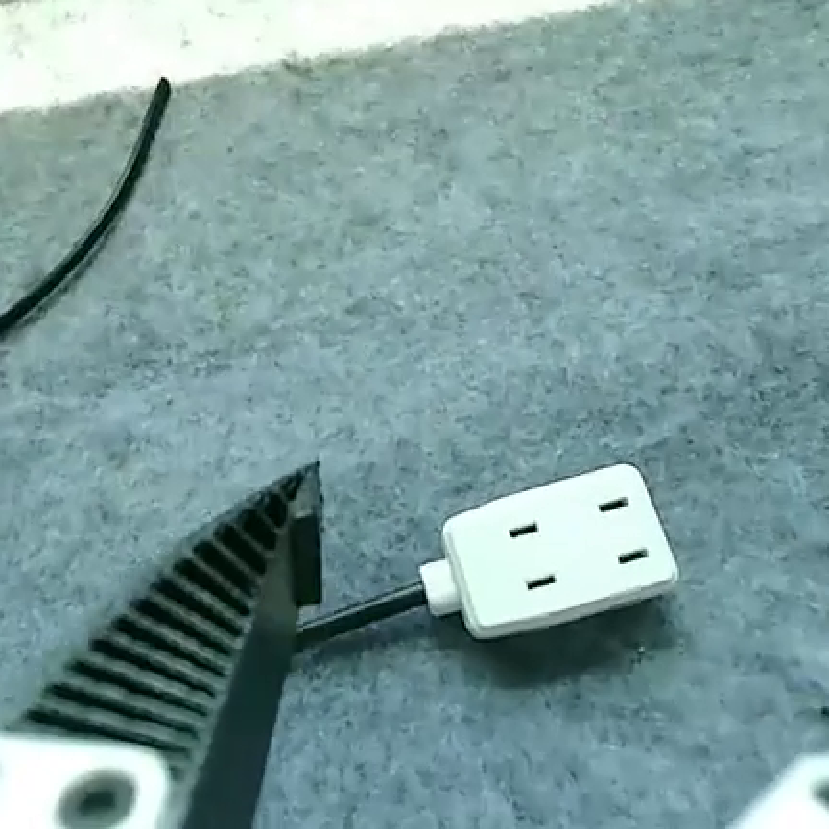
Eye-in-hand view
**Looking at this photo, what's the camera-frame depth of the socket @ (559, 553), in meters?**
0.201 m.

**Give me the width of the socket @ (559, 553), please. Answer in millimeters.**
31 mm.

